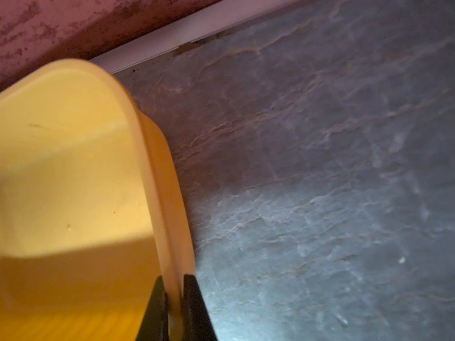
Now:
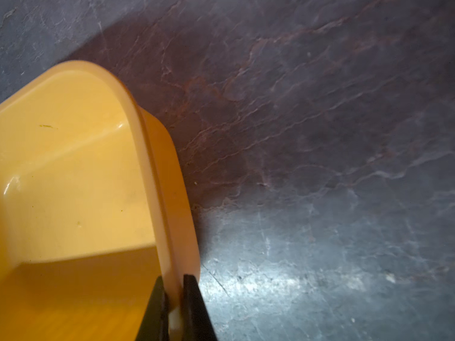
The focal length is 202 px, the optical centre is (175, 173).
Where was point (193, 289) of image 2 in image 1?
on the gripper
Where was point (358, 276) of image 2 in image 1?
out of view
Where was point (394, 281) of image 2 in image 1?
out of view
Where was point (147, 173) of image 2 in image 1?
moved
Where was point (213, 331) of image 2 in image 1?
on the gripper
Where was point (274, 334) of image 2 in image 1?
out of view
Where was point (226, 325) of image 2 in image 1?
out of view
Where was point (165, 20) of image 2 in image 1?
out of view
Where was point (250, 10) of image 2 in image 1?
out of view
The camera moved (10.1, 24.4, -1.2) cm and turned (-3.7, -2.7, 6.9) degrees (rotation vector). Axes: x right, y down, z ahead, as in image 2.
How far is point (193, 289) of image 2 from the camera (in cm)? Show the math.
Same point in image 1: it moves with the camera, so can't triangulate
Depth by eye ~ 8.2 cm
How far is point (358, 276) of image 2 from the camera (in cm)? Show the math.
Same point in image 1: out of view, so can't triangulate
Depth by eye ~ 12.0 cm
